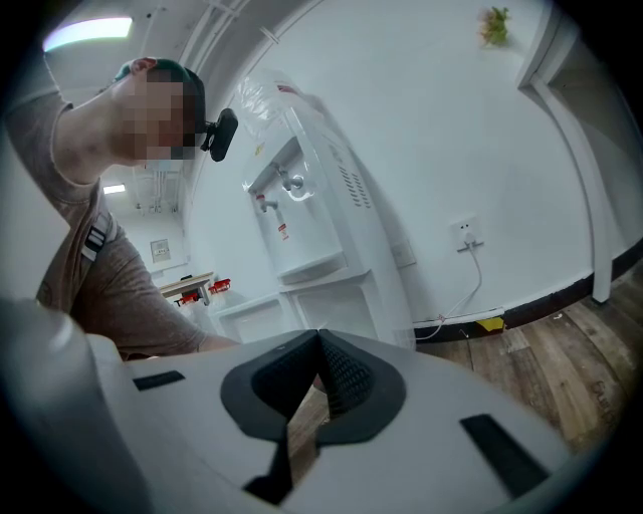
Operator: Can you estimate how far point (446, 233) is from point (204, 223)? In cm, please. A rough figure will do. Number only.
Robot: 246
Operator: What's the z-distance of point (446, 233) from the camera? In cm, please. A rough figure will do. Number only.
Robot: 39
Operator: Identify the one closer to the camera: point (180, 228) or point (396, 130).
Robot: point (396, 130)
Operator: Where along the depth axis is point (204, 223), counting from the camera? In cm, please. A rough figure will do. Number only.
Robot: 178
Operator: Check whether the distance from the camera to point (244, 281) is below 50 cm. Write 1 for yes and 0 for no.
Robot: 0
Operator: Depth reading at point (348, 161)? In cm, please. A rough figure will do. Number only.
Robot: 45
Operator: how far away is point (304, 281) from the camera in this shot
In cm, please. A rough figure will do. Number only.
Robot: 37
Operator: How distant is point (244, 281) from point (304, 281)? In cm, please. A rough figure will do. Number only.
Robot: 111
